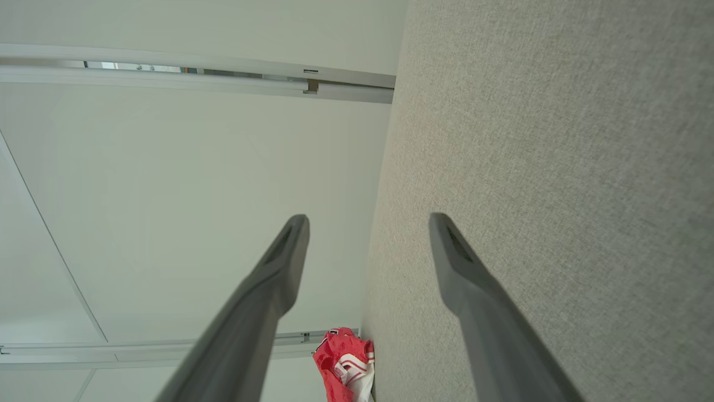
point (601, 267) camera range = 136 mm
extra depth of point (99, 257) over point (334, 21) = 255 mm
point (118, 263) camera range = 974 mm
larger camera distance point (658, 401) or the garment at (345, 372) = the garment at (345, 372)
nearer of point (442, 20) and point (643, 168) = point (643, 168)
